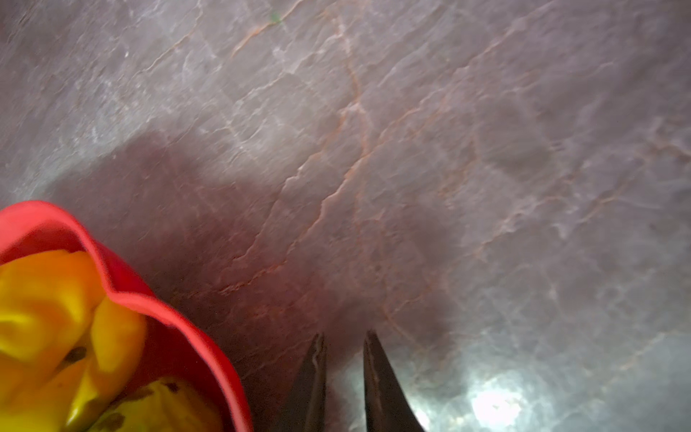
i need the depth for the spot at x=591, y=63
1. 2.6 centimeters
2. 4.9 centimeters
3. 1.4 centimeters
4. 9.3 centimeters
4.
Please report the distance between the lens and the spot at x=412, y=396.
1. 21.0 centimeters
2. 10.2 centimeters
2.
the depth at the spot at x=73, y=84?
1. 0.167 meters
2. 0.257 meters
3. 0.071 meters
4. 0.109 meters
1.
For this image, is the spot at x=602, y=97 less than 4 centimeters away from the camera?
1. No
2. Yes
1.
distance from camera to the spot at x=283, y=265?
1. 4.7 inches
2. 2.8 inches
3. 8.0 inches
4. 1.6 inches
1.
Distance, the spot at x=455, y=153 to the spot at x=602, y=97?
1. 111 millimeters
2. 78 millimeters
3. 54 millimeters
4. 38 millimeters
3.
